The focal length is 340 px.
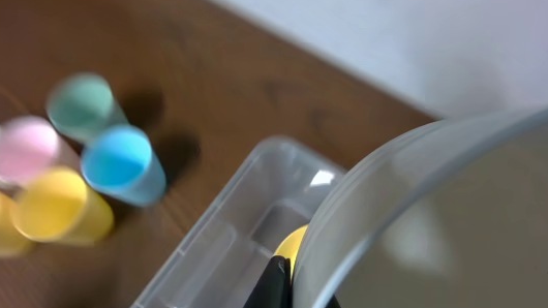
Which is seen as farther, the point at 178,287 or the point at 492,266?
the point at 178,287

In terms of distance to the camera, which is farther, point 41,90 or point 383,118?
point 41,90

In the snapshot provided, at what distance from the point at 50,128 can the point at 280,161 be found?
10.83 inches

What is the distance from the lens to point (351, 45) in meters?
0.477

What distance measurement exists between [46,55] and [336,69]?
0.465 m

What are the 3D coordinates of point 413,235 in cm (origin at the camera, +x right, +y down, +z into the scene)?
(5.2, 3.0, 12.3)

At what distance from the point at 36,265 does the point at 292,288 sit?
0.456m

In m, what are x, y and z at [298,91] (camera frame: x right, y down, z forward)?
(0.037, -0.094, 0.504)

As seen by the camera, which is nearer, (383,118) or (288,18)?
(383,118)

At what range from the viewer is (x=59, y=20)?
58.7 centimetres

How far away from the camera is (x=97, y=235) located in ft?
1.314

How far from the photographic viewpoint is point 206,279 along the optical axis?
0.328m

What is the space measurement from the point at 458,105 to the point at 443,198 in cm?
37.3

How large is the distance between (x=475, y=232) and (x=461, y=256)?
0.44 inches

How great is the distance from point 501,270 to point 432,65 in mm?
347

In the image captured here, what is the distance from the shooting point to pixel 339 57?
1.676ft

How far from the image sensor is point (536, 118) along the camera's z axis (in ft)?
0.192

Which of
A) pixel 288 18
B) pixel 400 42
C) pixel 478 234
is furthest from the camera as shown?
pixel 288 18

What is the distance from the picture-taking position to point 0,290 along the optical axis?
0.403 m

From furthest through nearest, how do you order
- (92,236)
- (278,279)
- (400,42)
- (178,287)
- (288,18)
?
(288,18)
(400,42)
(92,236)
(178,287)
(278,279)

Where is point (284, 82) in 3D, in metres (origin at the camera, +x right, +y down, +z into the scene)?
(0.017, -0.109, 0.513)

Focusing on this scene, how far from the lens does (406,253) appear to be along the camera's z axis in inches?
4.87

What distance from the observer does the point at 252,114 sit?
491 mm
